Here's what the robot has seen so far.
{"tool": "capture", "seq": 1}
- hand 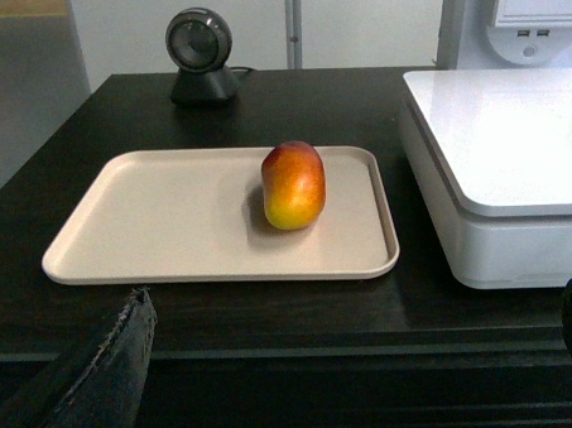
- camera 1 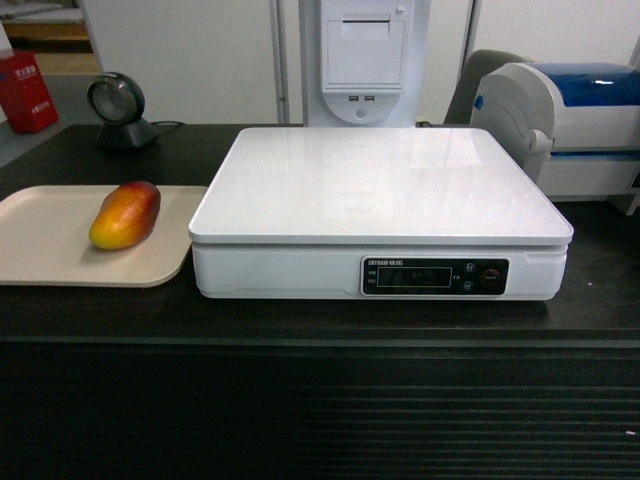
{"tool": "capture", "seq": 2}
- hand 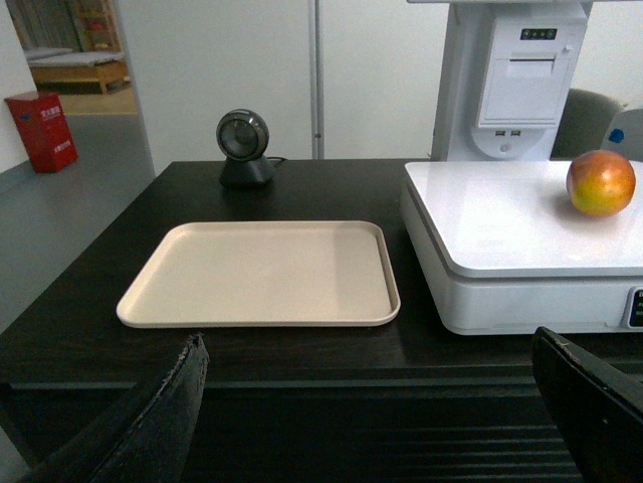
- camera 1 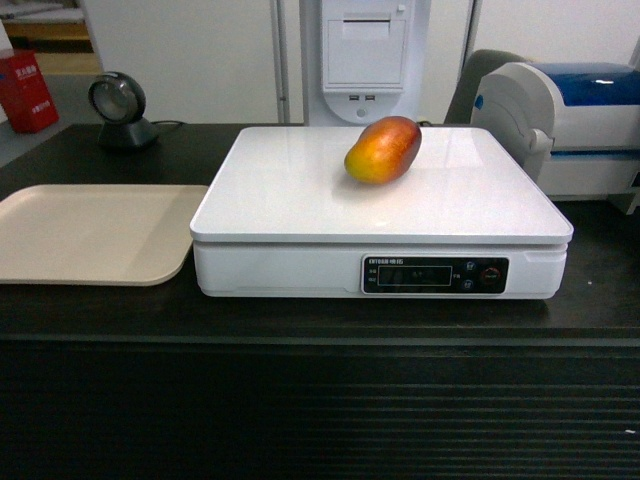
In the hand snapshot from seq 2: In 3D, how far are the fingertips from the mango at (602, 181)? Around 409 mm to the mango at (602, 181).
